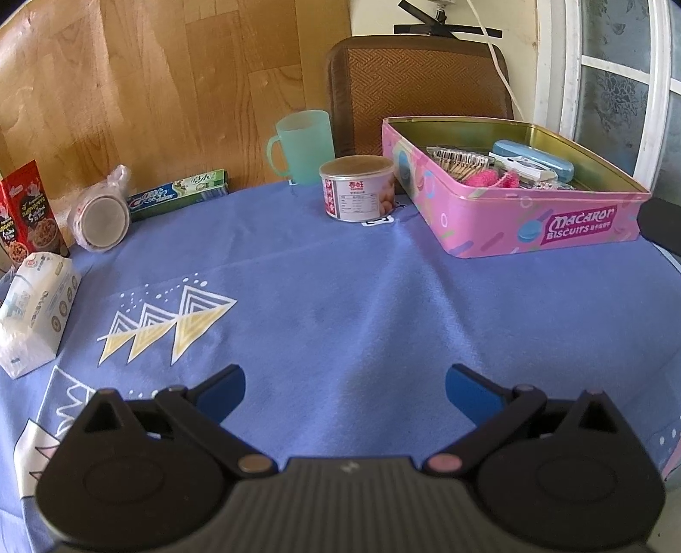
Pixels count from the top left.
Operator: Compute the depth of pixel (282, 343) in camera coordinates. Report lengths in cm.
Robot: 22.3 cm
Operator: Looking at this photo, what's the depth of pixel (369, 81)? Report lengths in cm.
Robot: 45.6 cm
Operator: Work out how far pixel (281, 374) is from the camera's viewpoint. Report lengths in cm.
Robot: 20.2 cm
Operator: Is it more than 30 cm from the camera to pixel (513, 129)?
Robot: Yes
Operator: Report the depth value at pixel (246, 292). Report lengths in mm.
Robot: 273 mm
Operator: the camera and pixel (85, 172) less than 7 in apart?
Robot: No
